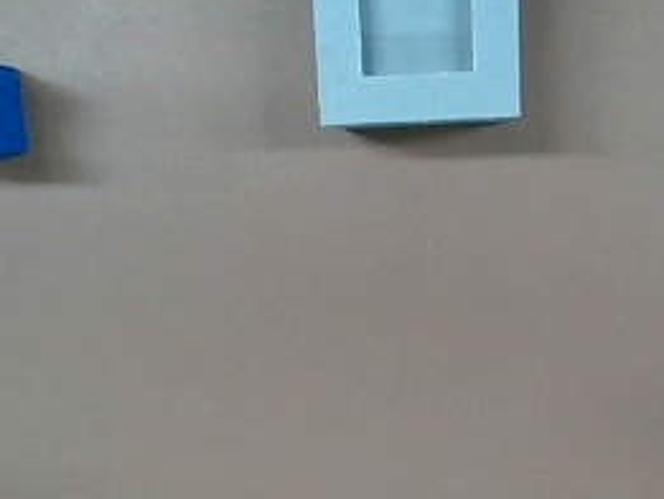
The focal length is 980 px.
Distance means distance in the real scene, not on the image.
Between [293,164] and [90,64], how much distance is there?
0.391 ft

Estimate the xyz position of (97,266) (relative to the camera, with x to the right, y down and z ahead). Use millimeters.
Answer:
(-128, 11, 556)

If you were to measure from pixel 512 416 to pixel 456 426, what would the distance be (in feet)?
0.104

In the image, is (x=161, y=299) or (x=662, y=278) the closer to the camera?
(x=662, y=278)

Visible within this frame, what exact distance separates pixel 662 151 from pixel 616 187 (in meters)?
0.030

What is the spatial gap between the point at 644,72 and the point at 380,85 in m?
0.151

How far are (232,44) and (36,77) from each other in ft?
0.353

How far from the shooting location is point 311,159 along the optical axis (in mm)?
535

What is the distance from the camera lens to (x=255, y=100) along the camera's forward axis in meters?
0.536

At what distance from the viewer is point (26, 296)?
1.848ft

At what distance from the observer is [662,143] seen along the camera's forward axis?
0.509 meters

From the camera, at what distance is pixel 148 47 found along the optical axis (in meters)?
0.542

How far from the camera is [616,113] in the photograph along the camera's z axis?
0.511 m

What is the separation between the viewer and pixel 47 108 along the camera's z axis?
1.812ft

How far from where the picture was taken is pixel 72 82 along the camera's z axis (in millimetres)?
549

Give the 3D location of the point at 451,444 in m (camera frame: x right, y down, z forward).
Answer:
(0.067, 0.109, 0.537)

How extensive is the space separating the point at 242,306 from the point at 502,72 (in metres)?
0.196

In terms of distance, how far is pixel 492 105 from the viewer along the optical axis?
0.443m

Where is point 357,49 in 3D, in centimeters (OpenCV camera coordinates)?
(1.2, -8.7, 44.8)

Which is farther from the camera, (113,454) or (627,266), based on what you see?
(113,454)

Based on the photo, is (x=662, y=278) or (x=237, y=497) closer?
(x=662, y=278)
